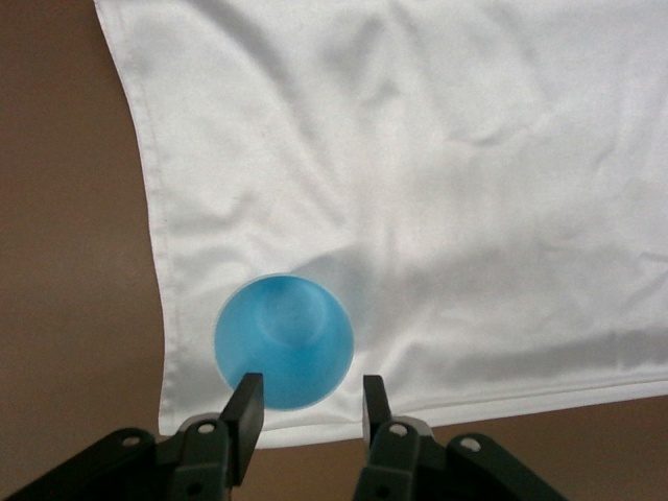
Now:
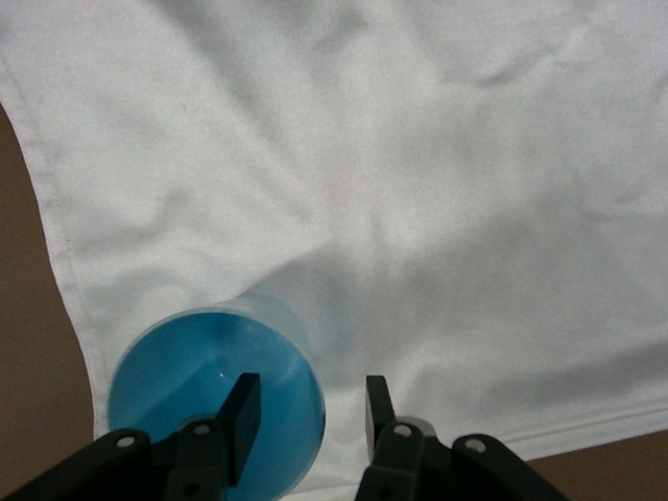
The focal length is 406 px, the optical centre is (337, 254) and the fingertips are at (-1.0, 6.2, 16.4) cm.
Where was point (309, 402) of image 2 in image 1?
[329, 359]
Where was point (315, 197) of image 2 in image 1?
[349, 210]
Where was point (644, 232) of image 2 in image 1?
[579, 261]
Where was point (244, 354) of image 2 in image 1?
[283, 318]
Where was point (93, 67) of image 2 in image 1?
[203, 99]
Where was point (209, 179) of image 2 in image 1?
[273, 187]
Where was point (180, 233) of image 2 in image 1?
[248, 224]
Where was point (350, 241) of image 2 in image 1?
[371, 244]
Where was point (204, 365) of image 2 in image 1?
[252, 324]
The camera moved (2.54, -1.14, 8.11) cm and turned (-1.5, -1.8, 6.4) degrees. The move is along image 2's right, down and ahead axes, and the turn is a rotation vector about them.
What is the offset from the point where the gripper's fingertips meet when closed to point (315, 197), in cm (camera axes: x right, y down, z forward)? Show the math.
Same point in image 1: (349, 210)
Lens distortion: small
Corrected for the turn = (349, 210) rotated by (1.5, 1.8, -6.4) degrees = (356, 197)
Disparity in x = 356 - 315 = 41 px
Pixels from centre = 356 - 337 = 19 px
Depth = (focal length * move right - pixels from centre * move ahead) / disparity = (406 * 2.54 - 19 * 8.11) / 41 = (1031.24 - 154.09) / 41 = 877.15 / 41 = 21.4 cm
Right of the camera = (x - centre x) * depth / focal length = (315 - 337) * 21.4 / 406 = -1.2 cm
Down from the camera = (y - centre y) * depth / focal length = (197 - 254) * 21.4 / 406 = -3.0 cm
Offset = (right, down, depth) - fingertips = (-1.2, -3.0, 21.4) - (-1.0, 6.2, 16.4) = (-0.2, -9.2, 5.0) cm
Would closing now pinch that exact spot? no
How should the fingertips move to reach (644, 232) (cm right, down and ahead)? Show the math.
Same point in image 1: (579, 261)
Lens distortion: small
Corrected for the turn = (579, 261) rotated by (1.5, 1.8, -6.4) degrees = (595, 222)
Disparity in x = 595 - 644 = -49 px
Pixels from centre = 595 - 337 = 258 px
Depth = (focal length * move right - pixels from centre * move ahead) / disparity = (406 * 2.54 - 258 * 8.11) / (-49) = (1031.24 - 2092.38) / (-49) = -1061.14 / (-49) = 21.7 cm
Right of the camera ≈ 16.7 cm
Down from the camera ≈ -1.2 cm
Offset = (right, down, depth) - fingertips = (16.7, -1.2, 21.7) - (-1.0, 6.2, 16.4) = (17.7, -7.4, 5.3) cm
Would closing now pinch that exact spot? no
